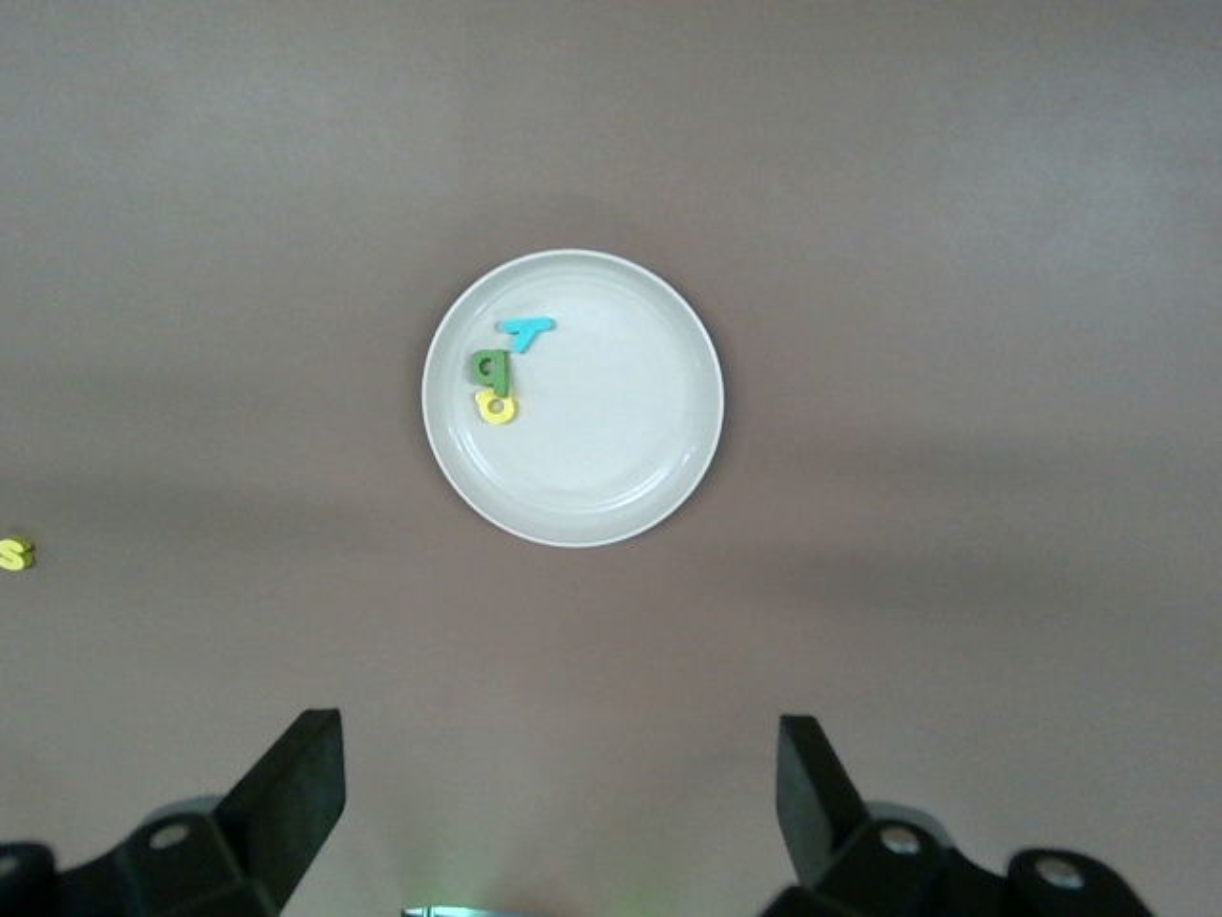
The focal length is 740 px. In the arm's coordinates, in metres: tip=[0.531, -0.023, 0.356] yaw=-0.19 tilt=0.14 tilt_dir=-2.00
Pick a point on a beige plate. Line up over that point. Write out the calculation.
Beige plate: pixel (611, 419)
Where the gripper would land: (610, 421)
Error right in the image ~ 0.001 m
Error up in the image ~ 0.001 m
Image right, in the arm's axes = (cos(yaw), sin(yaw)) = (cos(-0.19), sin(-0.19)) = (0.982, -0.189)
Image up, in the arm's axes = (-sin(yaw), cos(yaw)) = (0.189, 0.982)
Move = error right * image right + error up * image up = 0.001 * (0.982, -0.189) + 0.001 * (0.189, 0.982) = (0.001, 0.001) m
New position = tip + move = (0.531, -0.023) + (0.001, 0.001) = (0.532, -0.022) m
Length of the move = sqrt(0.001**2 + 0.001**2) = 0.001 m
Lined up before the move (within 0.02 m)? 0.001 < 0.02, so yes
